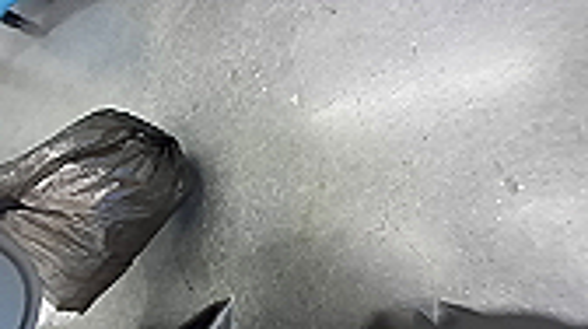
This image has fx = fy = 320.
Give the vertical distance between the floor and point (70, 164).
approx. 24.8 centimetres
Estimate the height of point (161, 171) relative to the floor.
approx. 14.7 centimetres
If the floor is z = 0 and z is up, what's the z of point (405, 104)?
approx. 0.0 centimetres
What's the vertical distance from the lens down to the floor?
approx. 48.1 centimetres
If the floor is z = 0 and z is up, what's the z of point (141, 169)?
approx. 17.6 centimetres
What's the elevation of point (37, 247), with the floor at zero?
approx. 24.7 centimetres
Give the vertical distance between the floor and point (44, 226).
approx. 24.8 centimetres
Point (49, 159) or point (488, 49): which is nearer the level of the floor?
point (488, 49)
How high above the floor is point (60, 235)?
approx. 23.1 centimetres
